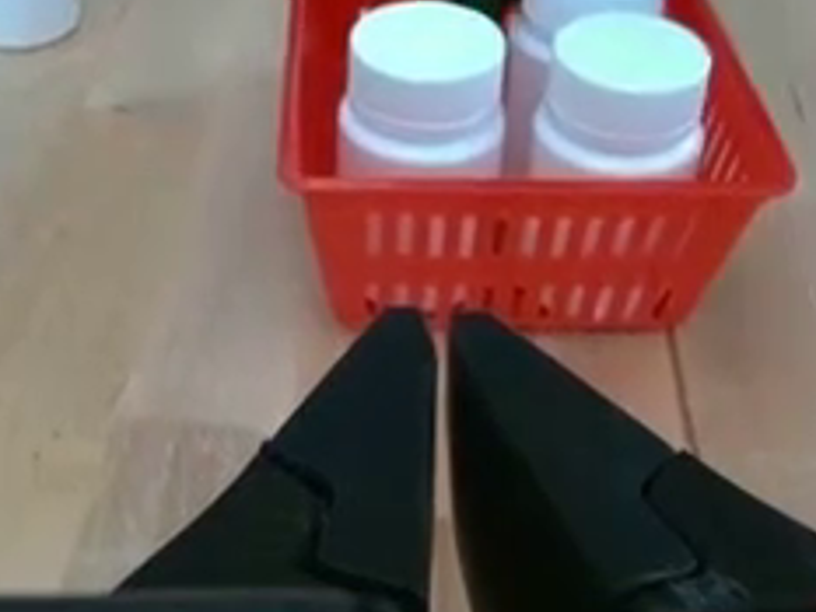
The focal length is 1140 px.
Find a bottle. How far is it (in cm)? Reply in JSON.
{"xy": [425, 47], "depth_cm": 25.8}
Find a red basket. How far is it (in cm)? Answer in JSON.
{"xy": [558, 253], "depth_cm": 26.0}
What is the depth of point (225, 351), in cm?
28.3
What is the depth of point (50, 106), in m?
0.367
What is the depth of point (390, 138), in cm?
25.6
